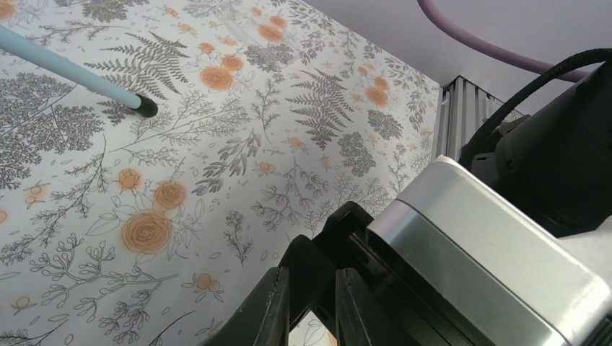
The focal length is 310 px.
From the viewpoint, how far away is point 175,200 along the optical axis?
11.58 inches

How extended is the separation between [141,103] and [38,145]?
93 mm

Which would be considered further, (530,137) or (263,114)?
(263,114)

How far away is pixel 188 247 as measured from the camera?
276 millimetres

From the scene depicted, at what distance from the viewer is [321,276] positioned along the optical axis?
117 mm

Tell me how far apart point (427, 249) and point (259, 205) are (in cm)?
27.0

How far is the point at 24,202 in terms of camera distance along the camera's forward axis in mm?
247

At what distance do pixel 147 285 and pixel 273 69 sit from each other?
0.319m

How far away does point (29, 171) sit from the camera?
260mm

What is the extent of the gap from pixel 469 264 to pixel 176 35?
45.2cm

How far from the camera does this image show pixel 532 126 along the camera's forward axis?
14.2cm

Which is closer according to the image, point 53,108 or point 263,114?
point 53,108

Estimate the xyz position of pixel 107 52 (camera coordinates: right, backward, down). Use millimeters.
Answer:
(-230, -355, -138)

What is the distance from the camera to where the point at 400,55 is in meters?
0.652

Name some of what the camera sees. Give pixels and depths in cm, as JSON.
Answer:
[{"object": "box", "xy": [317, 252], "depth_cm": 12.2}]

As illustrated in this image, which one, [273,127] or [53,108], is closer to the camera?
[53,108]

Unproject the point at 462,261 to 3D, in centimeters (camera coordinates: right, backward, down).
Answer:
(3.1, -6.2, 1.8)

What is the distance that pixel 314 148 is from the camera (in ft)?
1.293
